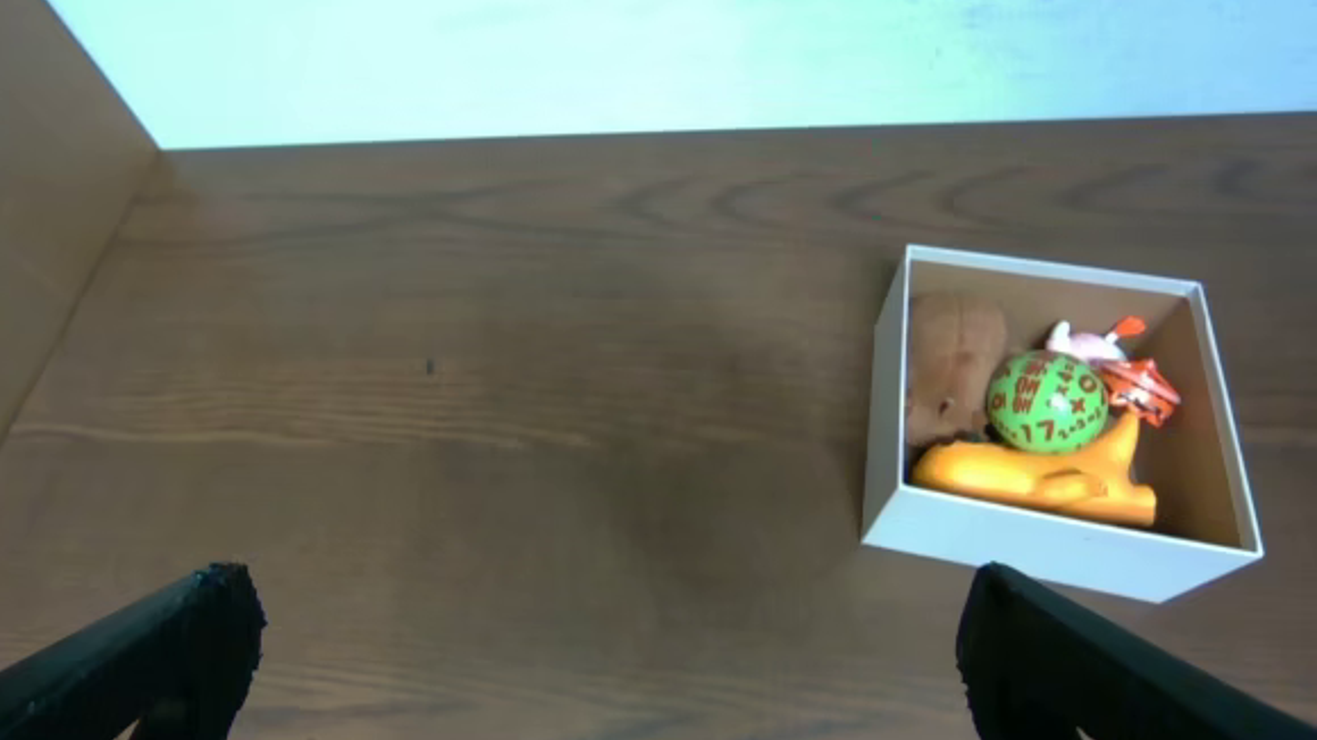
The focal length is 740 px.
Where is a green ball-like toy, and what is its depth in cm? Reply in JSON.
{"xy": [1047, 402], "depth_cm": 44.1}
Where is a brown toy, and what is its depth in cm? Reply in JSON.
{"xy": [957, 321], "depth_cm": 49.1}
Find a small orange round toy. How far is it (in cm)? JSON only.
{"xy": [1143, 391], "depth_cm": 46.2}
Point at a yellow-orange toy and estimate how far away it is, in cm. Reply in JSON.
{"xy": [1077, 482], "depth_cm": 44.0}
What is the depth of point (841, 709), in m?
0.452
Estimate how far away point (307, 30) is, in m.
0.678
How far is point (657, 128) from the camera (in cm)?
74.7
